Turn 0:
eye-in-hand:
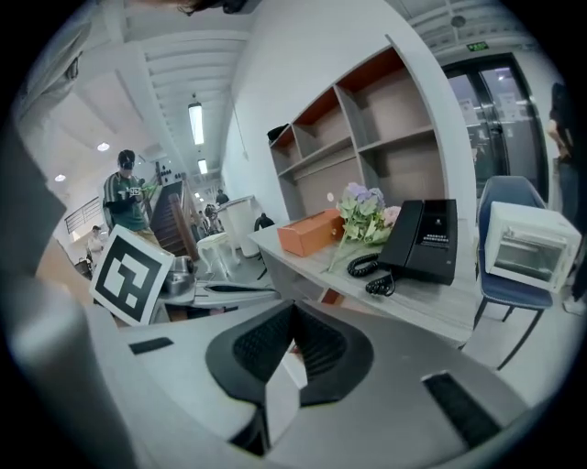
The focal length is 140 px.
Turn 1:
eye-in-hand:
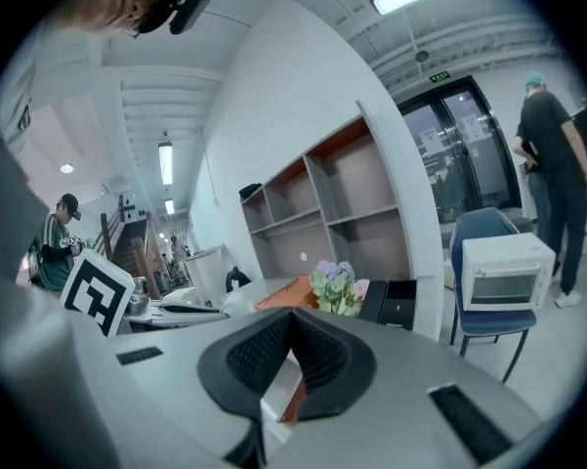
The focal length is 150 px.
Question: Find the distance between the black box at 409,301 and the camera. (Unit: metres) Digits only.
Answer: 0.250

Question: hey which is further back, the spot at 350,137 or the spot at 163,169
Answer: spot at 163,169

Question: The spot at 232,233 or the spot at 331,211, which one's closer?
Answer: spot at 331,211

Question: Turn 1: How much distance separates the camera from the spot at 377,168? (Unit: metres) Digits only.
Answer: 0.458

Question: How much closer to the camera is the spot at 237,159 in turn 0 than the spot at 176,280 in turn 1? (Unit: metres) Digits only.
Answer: 1.217

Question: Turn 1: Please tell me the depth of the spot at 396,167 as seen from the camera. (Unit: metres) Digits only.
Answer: 0.413

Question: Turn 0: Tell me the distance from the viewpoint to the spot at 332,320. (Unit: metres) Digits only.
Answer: 0.072

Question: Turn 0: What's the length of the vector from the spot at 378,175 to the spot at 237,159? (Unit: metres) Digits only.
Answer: 2.297

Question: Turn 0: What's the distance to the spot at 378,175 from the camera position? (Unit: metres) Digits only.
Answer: 0.480

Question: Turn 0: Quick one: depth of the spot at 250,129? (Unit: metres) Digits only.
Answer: 1.336

